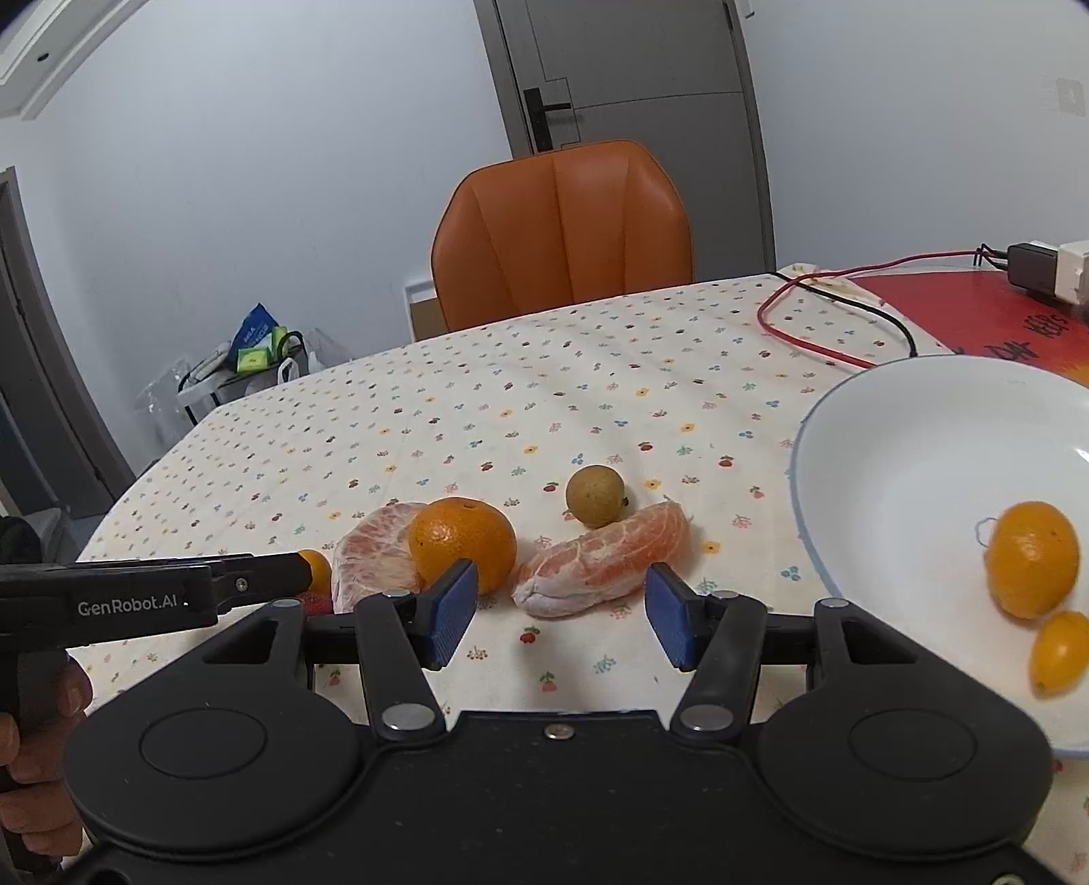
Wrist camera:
Prompt: Does a 1 centimeter opening suffice to grasp the peeled pomelo segment @ (572,576) across its width?
Response: No

Prompt: Need to know how long the peeled pomelo segment @ (572,576) is before moving on. [centimetres] Round it.
Response: 7 centimeters

Prompt: what's the real distance the white plate @ (913,453) to the brown kiwi-like fruit @ (595,499)
[centimetres] Round it.
Response: 15 centimeters

